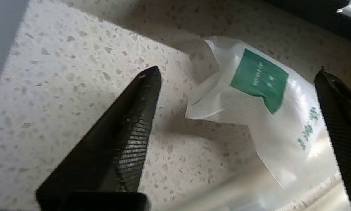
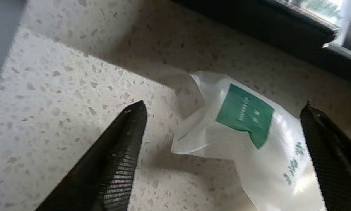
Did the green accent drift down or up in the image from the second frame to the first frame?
Up.
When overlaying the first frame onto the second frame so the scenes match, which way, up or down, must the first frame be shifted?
Down.
